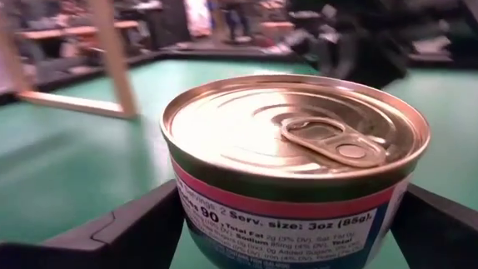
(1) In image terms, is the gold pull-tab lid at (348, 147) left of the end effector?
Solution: No.
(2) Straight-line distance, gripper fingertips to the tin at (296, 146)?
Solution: Straight-line range from the fingertips to the tin at (296, 146): 0.033 m.
